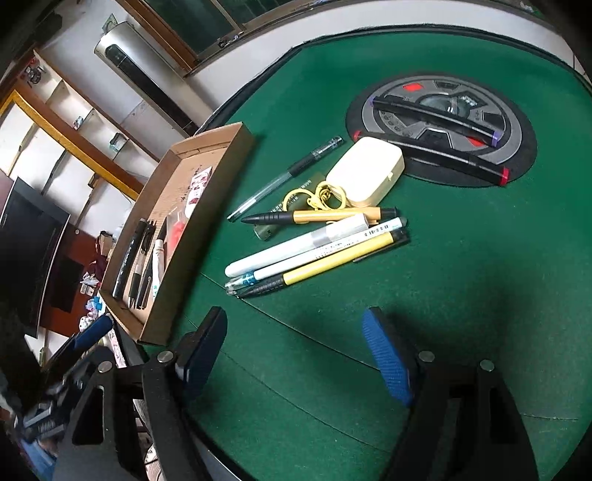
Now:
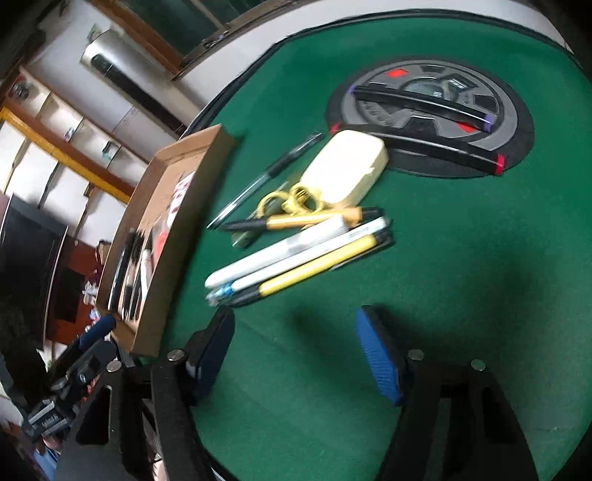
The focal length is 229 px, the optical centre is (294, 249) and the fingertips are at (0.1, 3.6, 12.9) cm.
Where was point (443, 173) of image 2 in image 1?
[453, 182]
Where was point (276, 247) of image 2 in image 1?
[300, 239]
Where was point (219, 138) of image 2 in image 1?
[239, 135]
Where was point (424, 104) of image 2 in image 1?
[438, 118]
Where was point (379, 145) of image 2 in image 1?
[398, 153]
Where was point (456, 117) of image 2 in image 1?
[467, 132]
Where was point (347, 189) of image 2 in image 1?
[369, 190]
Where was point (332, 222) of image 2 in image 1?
[354, 219]
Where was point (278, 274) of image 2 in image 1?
[302, 265]
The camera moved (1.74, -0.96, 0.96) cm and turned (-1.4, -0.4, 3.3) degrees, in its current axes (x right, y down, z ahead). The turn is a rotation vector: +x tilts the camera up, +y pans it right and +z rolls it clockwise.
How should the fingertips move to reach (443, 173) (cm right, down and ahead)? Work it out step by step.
In image 1: (453, 182)
Lens distortion: too large to triangulate
Estimated depth ≈ 13.1 cm
Right of the camera ≈ 10.6 cm
Down from the camera ≈ -5.4 cm
Offset = (right, down, depth) − fingertips = (10.6, -5.4, 13.1) − (0.1, 3.6, 12.9) = (10.5, -9.0, 0.2) cm
Would closing now pinch that exact spot? no
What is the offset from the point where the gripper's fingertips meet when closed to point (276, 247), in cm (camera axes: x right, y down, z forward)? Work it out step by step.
In image 1: (300, 239)
Lens distortion: small
Corrected for the turn = (300, 239) rotated by (1.4, 0.4, -3.3) degrees = (301, 233)
Parallax in x = 301 − 276 = 25 px
Pixels from centre = 301 − 294 = 7 px
Depth = (focal length × move right − pixels from centre × move ahead) ÷ parallax = (229 × 1.74 − 7 × 0.96) ÷ 25 = (398.46 − 6.72) ÷ 25 = 391.74 ÷ 25 = 15.7 cm
Right of the camera = (x − centre x) × depth ÷ focal length = (276 − 294) × 15.7 ÷ 229 = -1.2 cm
Down from the camera = (y − centre y) × depth ÷ focal length = (247 − 249) × 15.7 ÷ 229 = -0.1 cm
Offset = (right, down, depth) − fingertips = (-1.2, -0.1, 15.7) − (0.1, 3.6, 12.9) = (-1.3, -3.7, 2.8) cm
Would closing now pinch that exact spot? no
